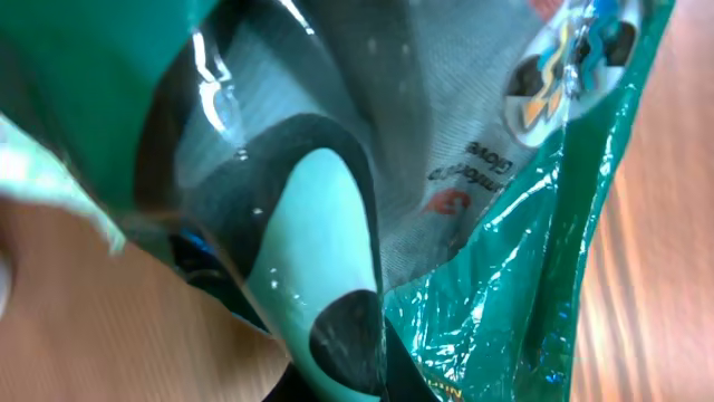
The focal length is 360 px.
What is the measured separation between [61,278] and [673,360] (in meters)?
0.362

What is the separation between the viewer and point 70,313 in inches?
6.81

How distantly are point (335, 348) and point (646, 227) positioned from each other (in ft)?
0.822

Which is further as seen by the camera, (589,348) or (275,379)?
(589,348)

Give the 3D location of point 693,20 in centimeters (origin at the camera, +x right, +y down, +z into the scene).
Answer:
(21.1, -11.1, 22.4)

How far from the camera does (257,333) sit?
0.188 metres

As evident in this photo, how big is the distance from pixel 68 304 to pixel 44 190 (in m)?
0.055

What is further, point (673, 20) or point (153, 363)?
point (673, 20)

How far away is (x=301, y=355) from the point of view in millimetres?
64

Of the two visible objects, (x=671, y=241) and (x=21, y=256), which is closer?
(x=21, y=256)

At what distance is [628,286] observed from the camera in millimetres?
227

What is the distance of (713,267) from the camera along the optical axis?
23.8 cm

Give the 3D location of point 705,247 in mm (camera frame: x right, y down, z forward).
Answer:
(232, 31, 236)

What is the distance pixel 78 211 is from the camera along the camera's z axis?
172 mm

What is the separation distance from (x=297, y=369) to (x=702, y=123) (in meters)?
0.297

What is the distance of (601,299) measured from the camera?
0.225 metres

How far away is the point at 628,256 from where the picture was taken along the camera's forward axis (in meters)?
0.226
